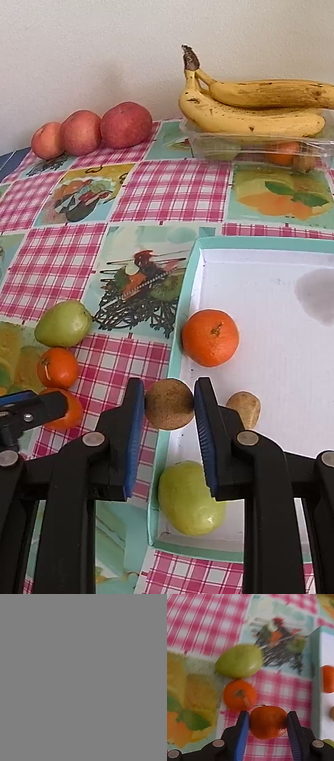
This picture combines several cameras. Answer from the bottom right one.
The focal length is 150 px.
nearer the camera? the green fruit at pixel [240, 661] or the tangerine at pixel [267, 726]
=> The tangerine.
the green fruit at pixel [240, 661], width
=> Approximately 3.7 centimetres.
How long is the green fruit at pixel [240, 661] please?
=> Approximately 5.2 centimetres.
